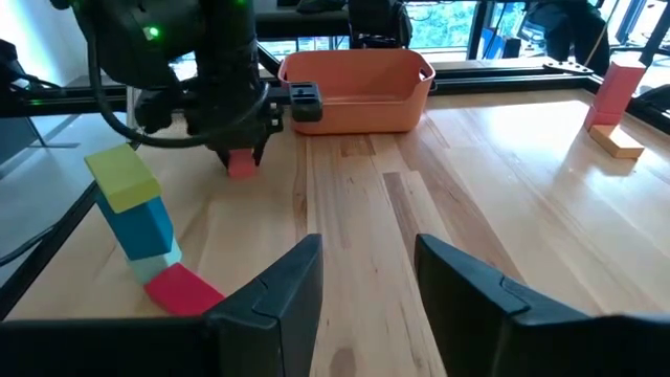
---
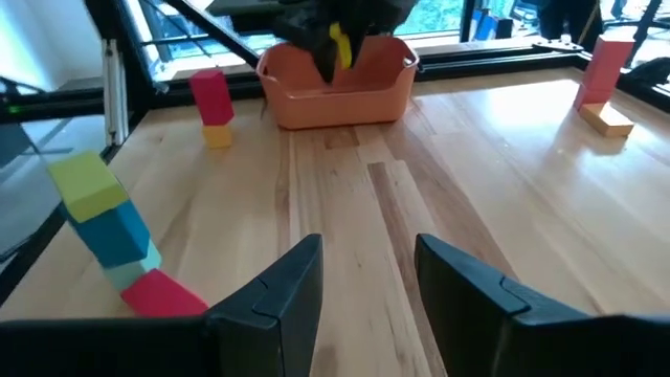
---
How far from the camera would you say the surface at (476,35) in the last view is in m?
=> 2.551 m
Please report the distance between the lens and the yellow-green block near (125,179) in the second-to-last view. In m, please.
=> 0.213 m
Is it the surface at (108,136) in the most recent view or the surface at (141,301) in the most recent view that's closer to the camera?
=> the surface at (141,301) in the most recent view
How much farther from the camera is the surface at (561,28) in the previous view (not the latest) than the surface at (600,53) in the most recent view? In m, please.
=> 2.013 m
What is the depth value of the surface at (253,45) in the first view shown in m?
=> 0.305 m
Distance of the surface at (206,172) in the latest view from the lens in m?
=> 0.398 m
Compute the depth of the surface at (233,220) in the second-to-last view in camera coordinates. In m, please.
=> 0.339 m
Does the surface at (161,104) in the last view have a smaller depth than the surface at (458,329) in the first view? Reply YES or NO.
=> NO
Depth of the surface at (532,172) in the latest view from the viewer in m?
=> 0.365 m
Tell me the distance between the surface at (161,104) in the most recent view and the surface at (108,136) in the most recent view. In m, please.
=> 0.111 m
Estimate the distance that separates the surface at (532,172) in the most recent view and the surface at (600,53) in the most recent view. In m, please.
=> 0.206 m
